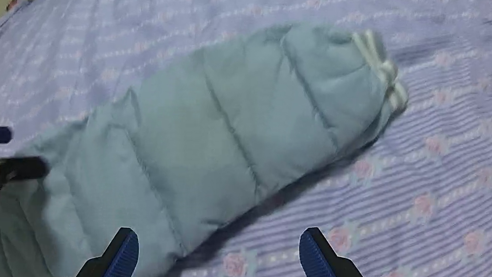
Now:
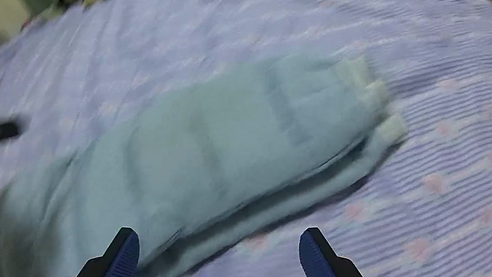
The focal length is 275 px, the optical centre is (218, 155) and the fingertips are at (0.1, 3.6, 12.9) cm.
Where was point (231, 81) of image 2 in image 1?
[242, 44]
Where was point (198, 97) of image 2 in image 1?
[206, 63]
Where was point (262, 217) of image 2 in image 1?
[277, 180]
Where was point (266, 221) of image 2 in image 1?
[281, 184]
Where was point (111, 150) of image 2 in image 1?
[115, 119]
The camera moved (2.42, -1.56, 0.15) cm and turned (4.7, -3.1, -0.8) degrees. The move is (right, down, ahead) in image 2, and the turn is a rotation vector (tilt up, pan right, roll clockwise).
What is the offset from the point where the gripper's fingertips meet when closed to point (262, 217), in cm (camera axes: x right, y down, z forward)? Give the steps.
In image 1: (277, 180)
Lens distortion: small
Corrected for the turn = (277, 180) rotated by (-4.7, 3.1, 0.8) degrees = (293, 204)
Disparity in x = 293 - 262 = 31 px
Pixels from centre = 293 - 218 = 75 px
Depth = (focal length * move right - pixels from centre * move ahead) / disparity = (275 * 2.42 - 75 * 0.15) / 31 = (665.5 - 11.25) / 31 = 654.25 / 31 = 21.1 cm
Right of the camera = (x - centre x) * depth / focal length = (262 - 218) * 21.1 / 275 = 3.4 cm
Down from the camera = (y - centre y) * depth / focal length = (217 - 155) * 21.1 / 275 = 4.8 cm
Offset = (right, down, depth) - fingertips = (3.4, 4.8, 21.1) - (0.1, 3.6, 12.9) = (3.3, 1.2, 8.2) cm
Is that point where the fingertips would close? no
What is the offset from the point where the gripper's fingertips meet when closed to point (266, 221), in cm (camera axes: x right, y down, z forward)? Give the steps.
In image 1: (281, 184)
Lens distortion: small
Corrected for the turn = (281, 184) rotated by (-4.7, 3.1, 0.8) degrees = (297, 209)
Disparity in x = 297 - 266 = 31 px
Pixels from centre = 297 - 218 = 79 px
Depth = (focal length * move right - pixels from centre * move ahead) / disparity = (275 * 2.42 - 79 * 0.15) / 31 = (665.5 - 11.85) / 31 = 653.65 / 31 = 21.1 cm
Right of the camera ≈ 3.8 cm
Down from the camera ≈ 5.2 cm
Offset = (right, down, depth) - fingertips = (3.8, 5.2, 21.1) - (0.1, 3.6, 12.9) = (3.7, 1.6, 8.2) cm
Is that point where the fingertips would close? no
